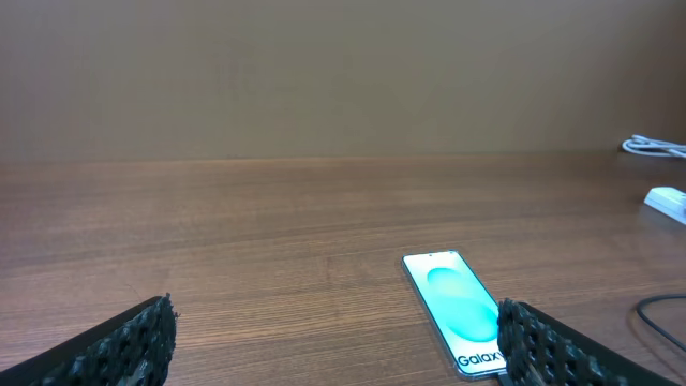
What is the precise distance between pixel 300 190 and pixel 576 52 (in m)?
0.57

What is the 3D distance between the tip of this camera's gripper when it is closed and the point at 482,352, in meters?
0.24

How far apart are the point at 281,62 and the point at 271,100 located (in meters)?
0.06

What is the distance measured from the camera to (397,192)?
533 millimetres

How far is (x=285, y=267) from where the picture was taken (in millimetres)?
370

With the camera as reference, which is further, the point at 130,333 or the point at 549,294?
the point at 549,294

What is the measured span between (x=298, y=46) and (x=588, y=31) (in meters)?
0.52

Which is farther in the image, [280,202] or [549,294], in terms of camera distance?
[280,202]

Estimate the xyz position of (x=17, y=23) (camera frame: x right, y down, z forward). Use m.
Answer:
(-0.431, -0.226, 0.456)

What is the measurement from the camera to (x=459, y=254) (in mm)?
408

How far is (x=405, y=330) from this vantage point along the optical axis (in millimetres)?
307

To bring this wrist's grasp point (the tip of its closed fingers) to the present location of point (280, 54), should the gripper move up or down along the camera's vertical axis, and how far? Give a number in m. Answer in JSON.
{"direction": "up", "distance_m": 0.250}

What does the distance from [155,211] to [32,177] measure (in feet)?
0.74

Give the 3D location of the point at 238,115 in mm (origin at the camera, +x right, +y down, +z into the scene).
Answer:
(-173, -129, 569)

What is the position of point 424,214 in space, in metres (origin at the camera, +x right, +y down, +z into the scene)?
(0.112, 0.029, 0.481)

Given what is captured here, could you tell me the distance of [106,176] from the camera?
1.704 feet

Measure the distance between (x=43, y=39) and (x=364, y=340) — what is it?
57.0 cm

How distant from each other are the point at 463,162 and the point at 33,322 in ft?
2.06

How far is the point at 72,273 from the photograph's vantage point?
1.119 ft

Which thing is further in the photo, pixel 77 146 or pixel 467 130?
pixel 467 130

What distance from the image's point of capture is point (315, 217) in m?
0.46

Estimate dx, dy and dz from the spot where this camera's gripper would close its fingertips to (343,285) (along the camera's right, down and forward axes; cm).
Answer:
(0.1, 5.9, 25.7)

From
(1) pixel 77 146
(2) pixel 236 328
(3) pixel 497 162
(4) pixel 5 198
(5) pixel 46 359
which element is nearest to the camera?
(5) pixel 46 359

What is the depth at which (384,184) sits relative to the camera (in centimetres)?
55.2

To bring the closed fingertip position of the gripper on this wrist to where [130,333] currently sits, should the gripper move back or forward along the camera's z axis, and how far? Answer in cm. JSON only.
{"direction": "back", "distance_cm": 2.0}

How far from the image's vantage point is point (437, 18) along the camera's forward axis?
1.828ft

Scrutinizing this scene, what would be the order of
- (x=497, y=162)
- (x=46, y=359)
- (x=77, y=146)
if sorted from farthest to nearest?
(x=497, y=162)
(x=77, y=146)
(x=46, y=359)
